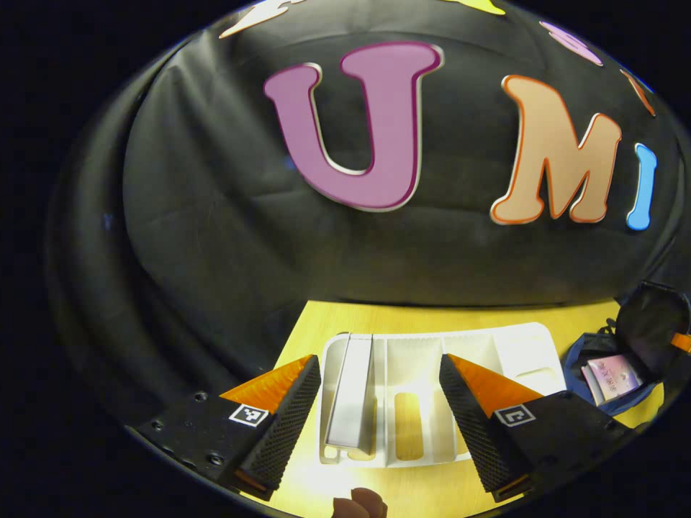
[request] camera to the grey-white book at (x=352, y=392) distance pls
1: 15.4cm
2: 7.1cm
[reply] 1
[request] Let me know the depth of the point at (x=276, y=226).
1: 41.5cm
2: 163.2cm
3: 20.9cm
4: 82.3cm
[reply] 1
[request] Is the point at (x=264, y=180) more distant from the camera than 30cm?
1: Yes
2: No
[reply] 1
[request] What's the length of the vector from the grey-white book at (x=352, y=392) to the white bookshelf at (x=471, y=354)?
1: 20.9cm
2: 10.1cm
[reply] 1
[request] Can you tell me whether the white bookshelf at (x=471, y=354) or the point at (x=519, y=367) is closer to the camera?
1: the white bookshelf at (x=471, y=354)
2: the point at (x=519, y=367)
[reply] 2
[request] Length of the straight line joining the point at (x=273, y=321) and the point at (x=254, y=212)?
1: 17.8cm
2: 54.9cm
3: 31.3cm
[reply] 3
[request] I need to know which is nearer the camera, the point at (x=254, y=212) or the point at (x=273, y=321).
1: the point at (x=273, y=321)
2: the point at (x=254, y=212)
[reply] 2
